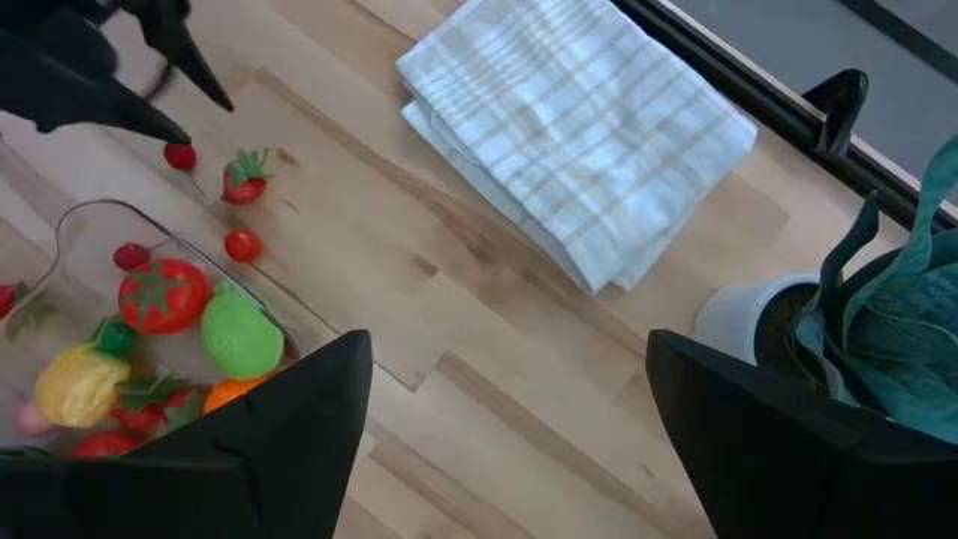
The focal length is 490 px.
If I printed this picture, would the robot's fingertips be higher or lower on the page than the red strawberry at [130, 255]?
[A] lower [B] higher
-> [A] lower
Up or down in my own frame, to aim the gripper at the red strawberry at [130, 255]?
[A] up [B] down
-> [B] down
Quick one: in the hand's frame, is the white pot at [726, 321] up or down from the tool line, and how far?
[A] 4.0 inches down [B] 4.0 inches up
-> [A] 4.0 inches down
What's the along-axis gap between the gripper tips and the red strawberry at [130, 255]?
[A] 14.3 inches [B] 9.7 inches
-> [B] 9.7 inches
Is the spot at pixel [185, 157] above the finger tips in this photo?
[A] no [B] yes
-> [B] yes
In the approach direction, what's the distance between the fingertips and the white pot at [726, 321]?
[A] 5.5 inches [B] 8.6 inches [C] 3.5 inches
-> [B] 8.6 inches
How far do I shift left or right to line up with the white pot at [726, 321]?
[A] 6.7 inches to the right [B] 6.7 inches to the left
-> [A] 6.7 inches to the right
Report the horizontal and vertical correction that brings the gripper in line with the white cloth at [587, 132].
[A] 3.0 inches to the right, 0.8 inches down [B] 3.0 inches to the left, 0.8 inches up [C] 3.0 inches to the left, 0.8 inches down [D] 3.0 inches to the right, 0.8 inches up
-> [D] 3.0 inches to the right, 0.8 inches up
